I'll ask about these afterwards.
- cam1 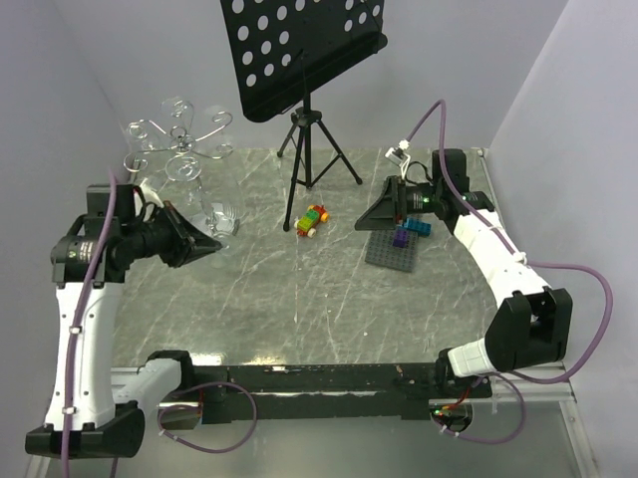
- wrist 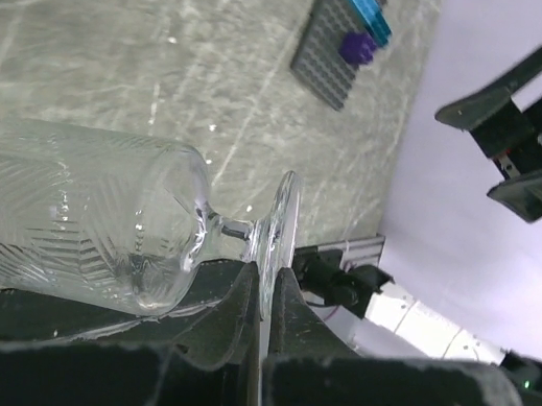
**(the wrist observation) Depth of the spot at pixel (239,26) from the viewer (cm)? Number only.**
48.2

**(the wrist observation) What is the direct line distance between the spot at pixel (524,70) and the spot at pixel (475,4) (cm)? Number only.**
54.2

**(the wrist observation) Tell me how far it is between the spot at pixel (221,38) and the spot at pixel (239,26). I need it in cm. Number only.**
3.0

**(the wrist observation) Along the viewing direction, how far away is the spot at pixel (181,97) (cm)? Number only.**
45.3

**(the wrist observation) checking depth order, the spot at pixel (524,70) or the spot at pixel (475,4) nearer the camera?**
spot at pixel (524,70)

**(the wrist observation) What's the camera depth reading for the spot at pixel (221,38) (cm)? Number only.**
46.8

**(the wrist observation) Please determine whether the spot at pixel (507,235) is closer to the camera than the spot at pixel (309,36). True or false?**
false

